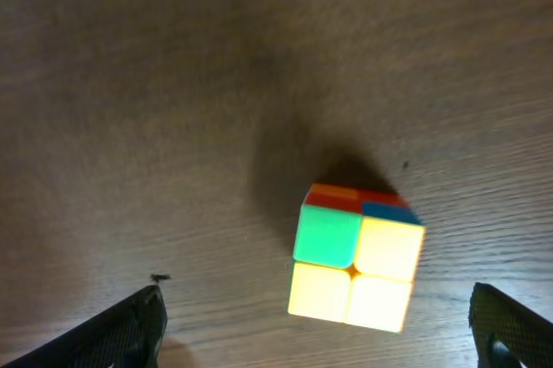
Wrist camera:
Looking down the gripper's axis, the fingertips are behind the multicoloured cube at (360, 228) by 0.042 m.
Lining my fingers up with the multicoloured cube at (360, 228) takes a sideways move of 0.020 m to the right.
